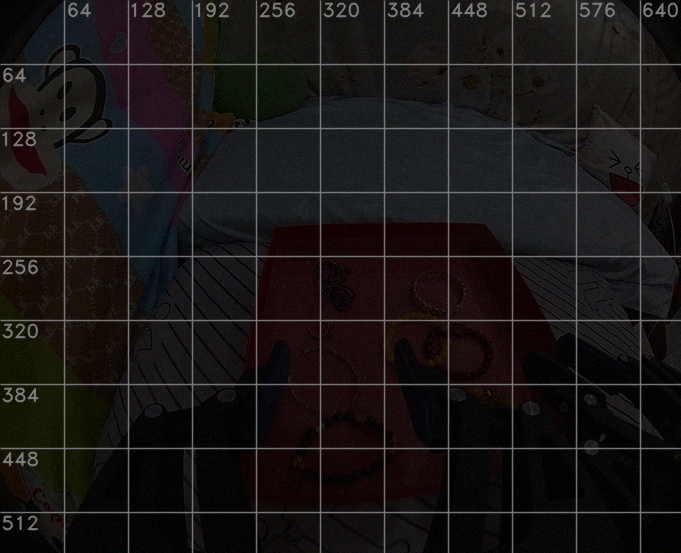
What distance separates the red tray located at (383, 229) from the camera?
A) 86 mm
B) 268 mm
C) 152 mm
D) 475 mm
B

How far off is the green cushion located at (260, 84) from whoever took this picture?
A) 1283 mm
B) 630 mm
B

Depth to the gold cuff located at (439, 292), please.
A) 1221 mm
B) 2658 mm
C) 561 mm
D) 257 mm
D

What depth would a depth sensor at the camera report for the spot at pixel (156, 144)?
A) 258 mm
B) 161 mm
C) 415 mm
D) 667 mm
A

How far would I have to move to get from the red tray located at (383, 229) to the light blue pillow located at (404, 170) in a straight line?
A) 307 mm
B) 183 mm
B

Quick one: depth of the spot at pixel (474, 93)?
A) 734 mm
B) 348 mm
A

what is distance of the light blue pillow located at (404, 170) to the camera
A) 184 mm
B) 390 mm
B

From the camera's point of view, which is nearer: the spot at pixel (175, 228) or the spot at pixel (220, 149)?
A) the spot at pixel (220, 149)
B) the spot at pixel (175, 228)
B

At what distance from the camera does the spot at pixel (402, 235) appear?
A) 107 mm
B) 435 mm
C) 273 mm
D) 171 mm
C

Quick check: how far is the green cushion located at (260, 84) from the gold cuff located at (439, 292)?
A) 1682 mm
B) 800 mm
B

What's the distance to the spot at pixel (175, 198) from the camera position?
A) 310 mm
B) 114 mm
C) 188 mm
A

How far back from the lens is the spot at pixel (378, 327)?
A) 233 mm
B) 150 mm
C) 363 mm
A

